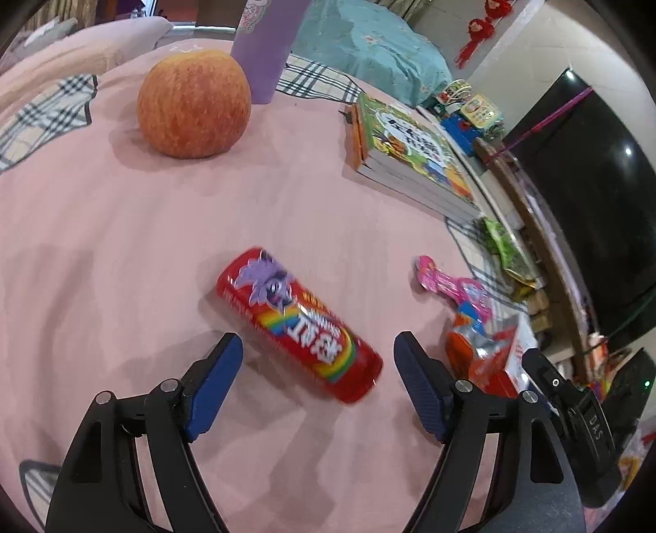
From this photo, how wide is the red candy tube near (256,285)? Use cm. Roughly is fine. 3
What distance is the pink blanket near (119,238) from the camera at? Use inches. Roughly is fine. 4
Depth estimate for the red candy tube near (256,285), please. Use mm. 110
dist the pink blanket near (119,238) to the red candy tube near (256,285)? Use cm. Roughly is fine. 9
